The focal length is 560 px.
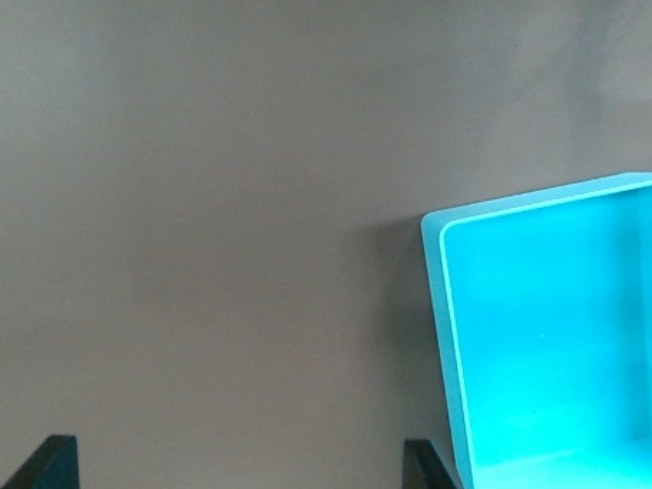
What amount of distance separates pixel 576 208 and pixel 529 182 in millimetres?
59

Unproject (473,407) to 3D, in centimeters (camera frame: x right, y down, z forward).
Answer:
(16.1, 17.9, 61.9)

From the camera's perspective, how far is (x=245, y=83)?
53.0 centimetres

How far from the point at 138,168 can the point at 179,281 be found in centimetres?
12.0

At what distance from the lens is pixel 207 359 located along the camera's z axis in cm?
56.9

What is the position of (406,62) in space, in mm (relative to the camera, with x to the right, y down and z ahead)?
(77, -176, 543)

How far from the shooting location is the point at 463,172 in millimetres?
565

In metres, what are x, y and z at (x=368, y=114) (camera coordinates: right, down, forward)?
(0.041, -0.127, 0.546)

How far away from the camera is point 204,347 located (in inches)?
22.31

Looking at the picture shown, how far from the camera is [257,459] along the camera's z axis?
595mm

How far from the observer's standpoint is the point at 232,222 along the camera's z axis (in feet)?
1.802

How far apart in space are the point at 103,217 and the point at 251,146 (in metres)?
0.162

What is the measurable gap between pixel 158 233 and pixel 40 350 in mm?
177

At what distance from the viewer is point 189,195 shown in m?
0.541

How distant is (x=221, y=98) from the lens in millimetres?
529

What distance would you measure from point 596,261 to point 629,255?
0.037 metres

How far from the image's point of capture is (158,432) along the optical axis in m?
0.578

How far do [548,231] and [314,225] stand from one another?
0.786ft
